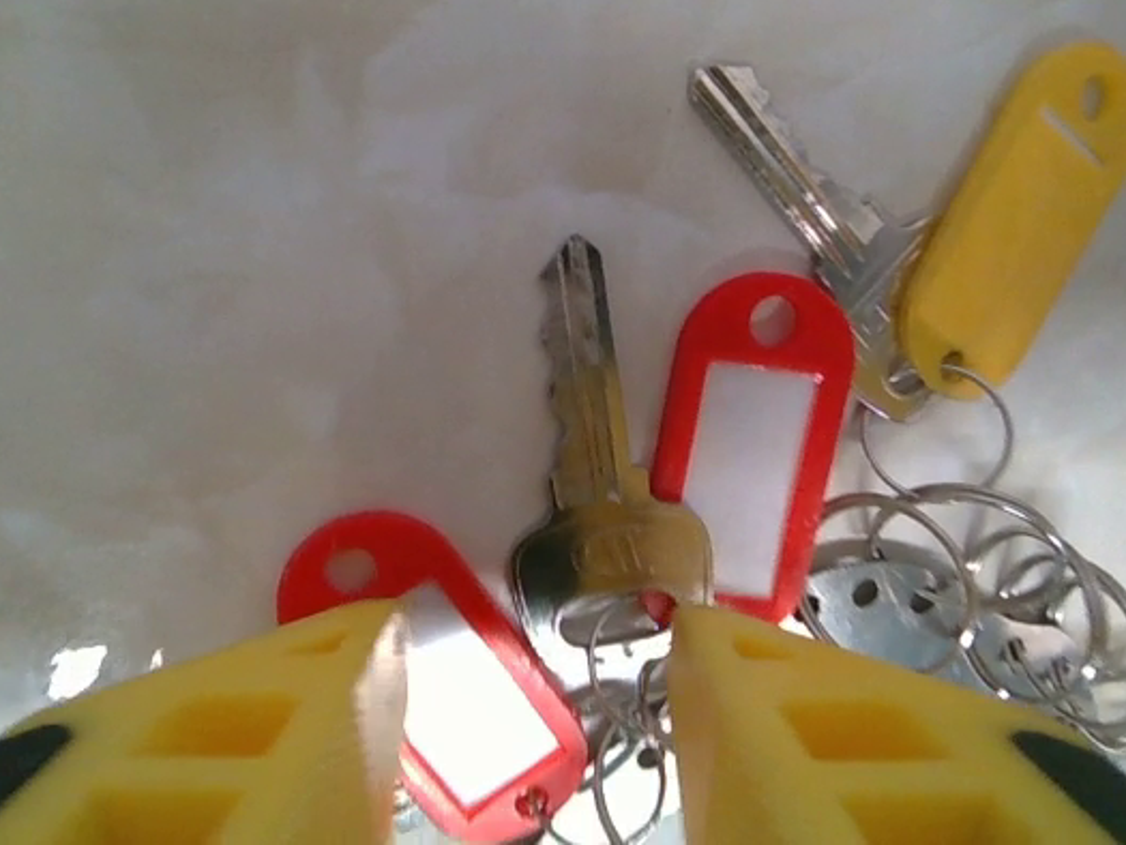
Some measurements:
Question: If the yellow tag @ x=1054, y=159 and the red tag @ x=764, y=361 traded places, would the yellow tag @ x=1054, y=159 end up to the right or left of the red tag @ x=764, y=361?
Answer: left

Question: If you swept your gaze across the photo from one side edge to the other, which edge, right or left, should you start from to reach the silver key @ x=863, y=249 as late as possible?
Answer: left

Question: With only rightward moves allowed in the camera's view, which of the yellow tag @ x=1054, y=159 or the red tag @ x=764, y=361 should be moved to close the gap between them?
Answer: the red tag

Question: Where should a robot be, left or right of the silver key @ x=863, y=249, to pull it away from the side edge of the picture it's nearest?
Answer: left

